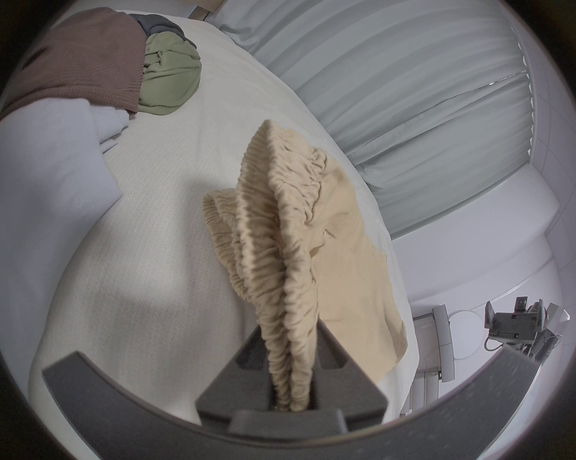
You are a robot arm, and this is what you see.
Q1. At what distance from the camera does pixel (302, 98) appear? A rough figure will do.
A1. I'd estimate 32 inches.

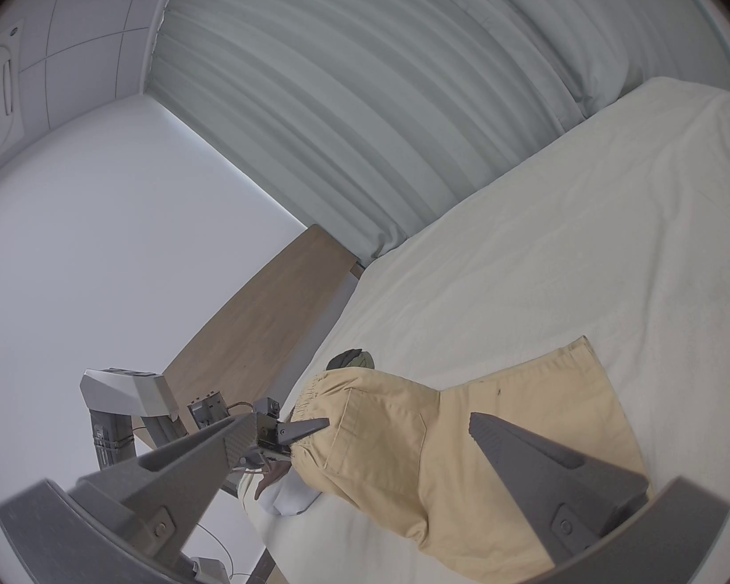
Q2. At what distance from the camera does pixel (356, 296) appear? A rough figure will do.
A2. I'd estimate 49 inches.

